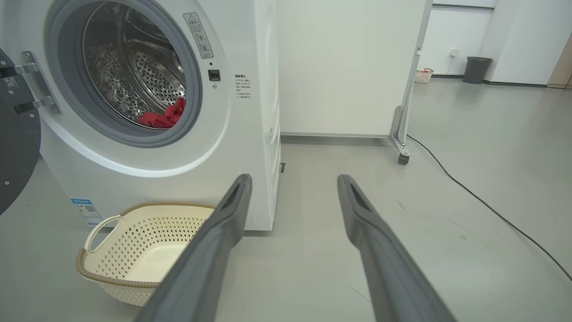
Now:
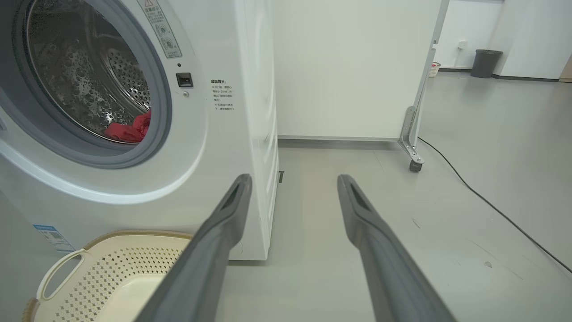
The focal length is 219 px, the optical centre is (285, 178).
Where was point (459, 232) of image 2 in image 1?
[439, 212]
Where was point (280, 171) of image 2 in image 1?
[282, 162]
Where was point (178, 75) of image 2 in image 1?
[209, 71]
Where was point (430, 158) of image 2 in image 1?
[417, 153]
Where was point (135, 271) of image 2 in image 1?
[158, 239]
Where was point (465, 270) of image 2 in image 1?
[442, 241]
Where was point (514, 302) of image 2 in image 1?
[483, 266]
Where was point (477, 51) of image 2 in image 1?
[468, 58]
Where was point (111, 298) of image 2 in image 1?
[139, 260]
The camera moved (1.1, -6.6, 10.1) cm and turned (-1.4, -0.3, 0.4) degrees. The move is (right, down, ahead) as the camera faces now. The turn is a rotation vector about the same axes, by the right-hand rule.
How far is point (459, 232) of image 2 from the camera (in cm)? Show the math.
In image 1: (439, 212)
Lens distortion: small
Corrected for the turn = (439, 212) rotated by (1.4, 0.3, -0.4) degrees = (440, 206)
Disparity in y = 206 - 232 = -26 px
Pixels from centre = 206 - 178 = 28 px
Depth = (focal length * move down - pixels from centre * move ahead) / disparity = (219 * (-6.6) - 28 * 10.1) / (-26) = (-1445.4 - 282.8) / (-26) = -1728.2 / (-26) = 66.5 cm
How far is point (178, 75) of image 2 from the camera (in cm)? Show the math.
In image 1: (209, 71)
Lens distortion: small
Corrected for the turn = (209, 71) rotated by (1.4, 0.3, -0.4) degrees = (209, 65)
Disparity in x = 209 - 178 = 31 px
Pixels from centre = 209 - 285 = -76 px
Depth = (focal length * move right - pixels from centre * move ahead) / disparity = (219 * 1.1 - (-76) * 10.1) / 31 = (240.9 - (-767.6)) / 31 = 1008.5 / 31 = 32.5 cm
